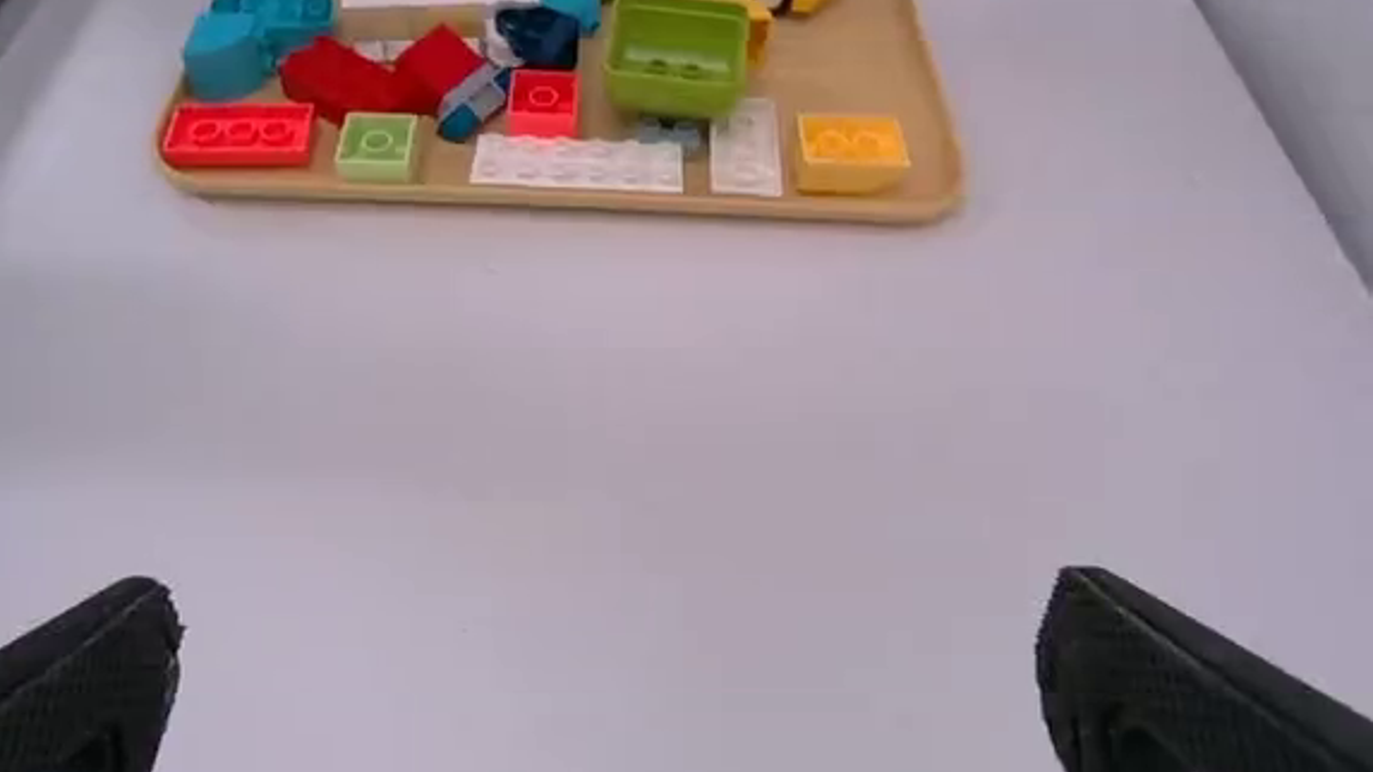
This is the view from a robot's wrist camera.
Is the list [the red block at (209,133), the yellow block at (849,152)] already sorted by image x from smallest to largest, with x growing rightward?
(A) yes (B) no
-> (A) yes
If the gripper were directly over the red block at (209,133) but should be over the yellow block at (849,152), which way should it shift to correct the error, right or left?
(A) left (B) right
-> (B) right
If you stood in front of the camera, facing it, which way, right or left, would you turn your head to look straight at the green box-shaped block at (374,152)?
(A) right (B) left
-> (A) right
